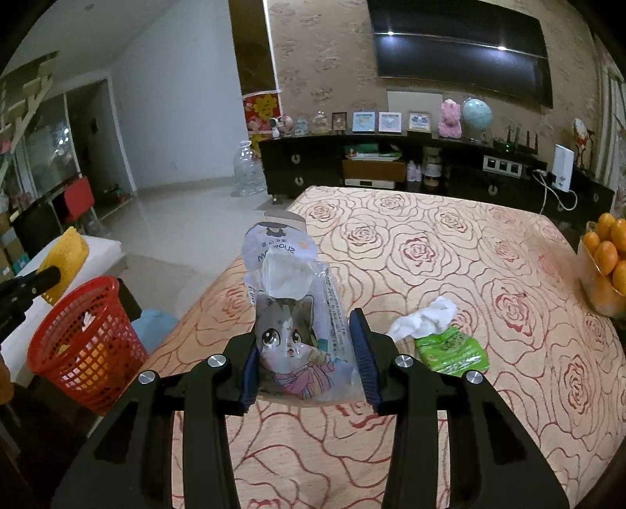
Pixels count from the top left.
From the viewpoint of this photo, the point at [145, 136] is seven feet away.
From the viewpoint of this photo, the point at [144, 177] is nine feet away.
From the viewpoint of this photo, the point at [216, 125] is six feet away.
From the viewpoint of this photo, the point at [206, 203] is six feet away.
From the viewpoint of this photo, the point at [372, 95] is four feet away.
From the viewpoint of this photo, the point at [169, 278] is four feet away.
